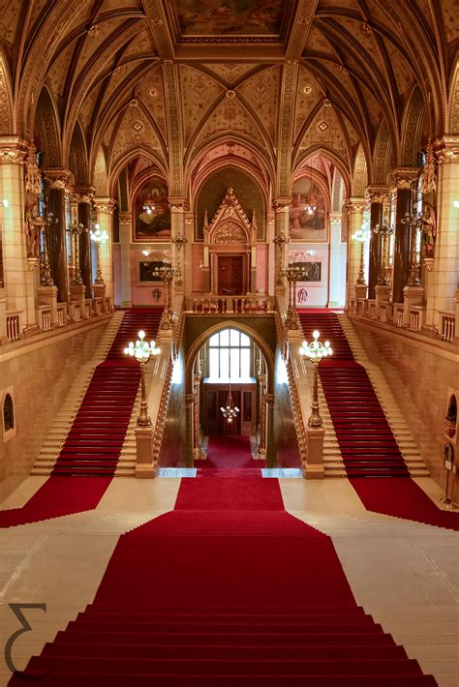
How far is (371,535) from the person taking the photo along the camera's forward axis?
22.9 feet

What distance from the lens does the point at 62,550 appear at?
20.4ft

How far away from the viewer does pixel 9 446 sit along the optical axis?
37.8ft

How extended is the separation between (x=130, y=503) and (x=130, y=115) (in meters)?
15.5

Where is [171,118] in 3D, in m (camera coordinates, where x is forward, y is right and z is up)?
(20.06, -2.15, 8.39)

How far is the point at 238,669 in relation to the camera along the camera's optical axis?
3389 mm

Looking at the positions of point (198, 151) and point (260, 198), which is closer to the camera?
point (198, 151)

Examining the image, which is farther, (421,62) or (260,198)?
(260,198)

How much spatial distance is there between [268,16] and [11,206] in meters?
10.0

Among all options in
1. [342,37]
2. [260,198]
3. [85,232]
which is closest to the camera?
[342,37]

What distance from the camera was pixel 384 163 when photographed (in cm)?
1917

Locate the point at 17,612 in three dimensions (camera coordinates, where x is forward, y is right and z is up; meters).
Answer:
(4.45, -1.75, -2.23)

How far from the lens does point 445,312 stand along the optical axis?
12.3 meters

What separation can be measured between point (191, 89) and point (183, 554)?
58.3 feet

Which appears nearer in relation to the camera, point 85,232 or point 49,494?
point 49,494

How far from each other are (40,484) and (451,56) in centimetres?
1341

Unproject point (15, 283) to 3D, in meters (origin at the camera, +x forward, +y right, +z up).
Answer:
(12.84, -5.12, 1.42)

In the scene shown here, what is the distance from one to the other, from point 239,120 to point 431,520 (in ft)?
53.6

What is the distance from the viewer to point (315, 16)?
15328mm

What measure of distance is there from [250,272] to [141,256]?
5699 mm

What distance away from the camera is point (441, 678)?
3.32m

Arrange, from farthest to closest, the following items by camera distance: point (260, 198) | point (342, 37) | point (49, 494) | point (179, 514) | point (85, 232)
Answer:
1. point (260, 198)
2. point (85, 232)
3. point (342, 37)
4. point (49, 494)
5. point (179, 514)

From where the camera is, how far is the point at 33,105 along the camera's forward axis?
43.0ft
